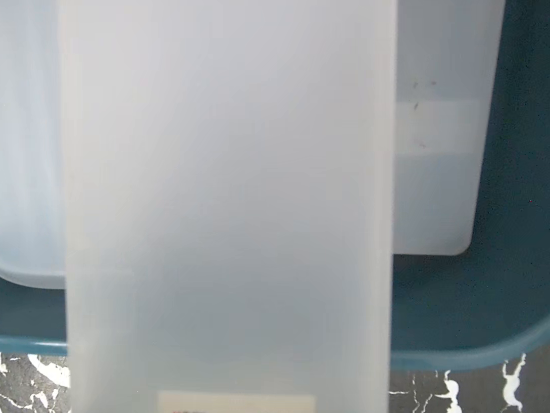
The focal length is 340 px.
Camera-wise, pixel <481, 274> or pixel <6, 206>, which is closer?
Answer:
pixel <6, 206>
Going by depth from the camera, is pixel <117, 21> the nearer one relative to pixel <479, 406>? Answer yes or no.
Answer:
yes
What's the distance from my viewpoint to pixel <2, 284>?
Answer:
13.3 centimeters
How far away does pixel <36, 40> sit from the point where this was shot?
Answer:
12.5 centimeters
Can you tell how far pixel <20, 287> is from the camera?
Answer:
13.2 centimeters
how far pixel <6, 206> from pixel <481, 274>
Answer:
20.2 centimeters
